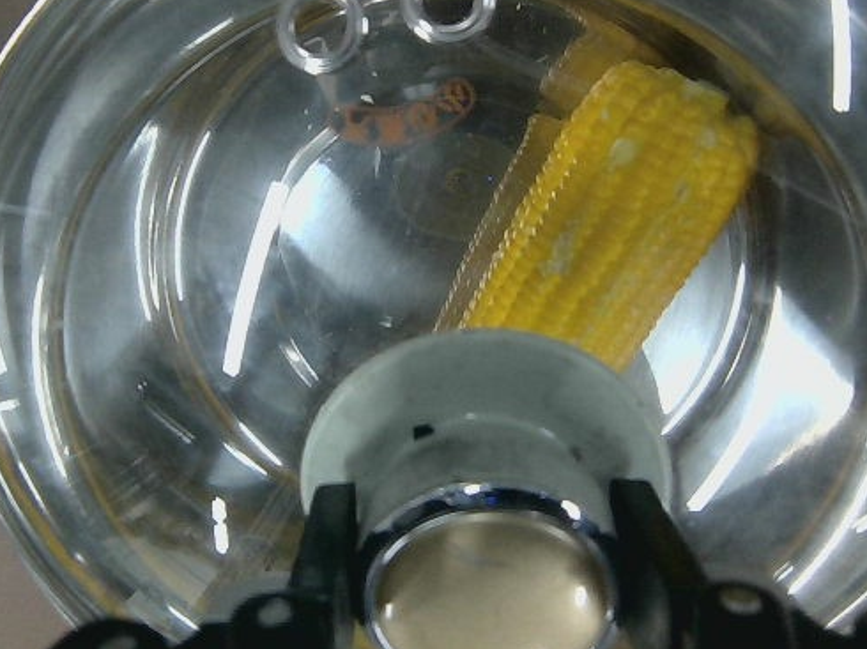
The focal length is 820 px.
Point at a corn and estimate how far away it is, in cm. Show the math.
Position in the image: (614, 232)
Edge pixels: (532, 180), (688, 275)
Size in pixels = √((688 − 532)² + (275 − 180)²) = 183 px
Actual size ≈ 5.1 cm
Distance = focal length × actual size ÷ size in pixels = 820 × 5.1 ÷ 183 = 22.9 cm
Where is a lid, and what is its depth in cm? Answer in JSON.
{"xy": [172, 214], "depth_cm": 25.6}
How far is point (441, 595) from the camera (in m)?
0.134
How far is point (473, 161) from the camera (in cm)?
28.1
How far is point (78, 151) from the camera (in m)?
0.195
